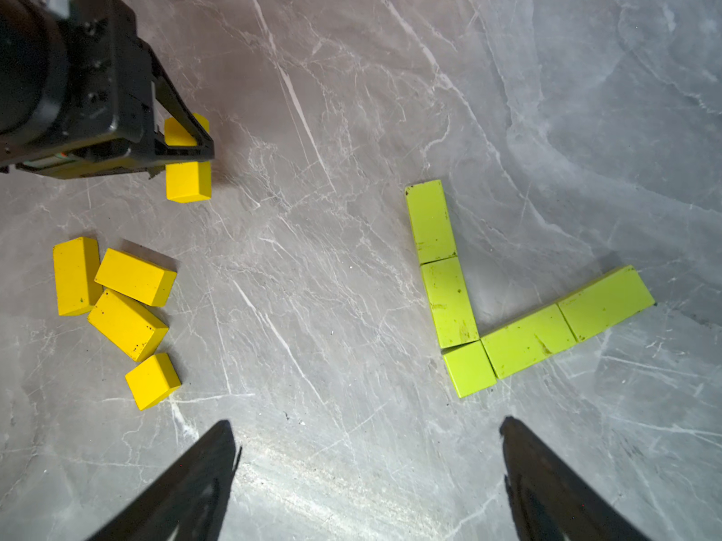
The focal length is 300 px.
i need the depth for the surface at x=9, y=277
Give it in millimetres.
approximately 301 millimetres

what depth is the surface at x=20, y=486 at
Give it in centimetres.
approximately 27.0 centimetres

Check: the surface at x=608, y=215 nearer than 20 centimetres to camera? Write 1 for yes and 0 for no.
0

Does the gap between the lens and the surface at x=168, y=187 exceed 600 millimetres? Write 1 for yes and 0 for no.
0

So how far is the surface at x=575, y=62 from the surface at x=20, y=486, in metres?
approximately 0.591 metres

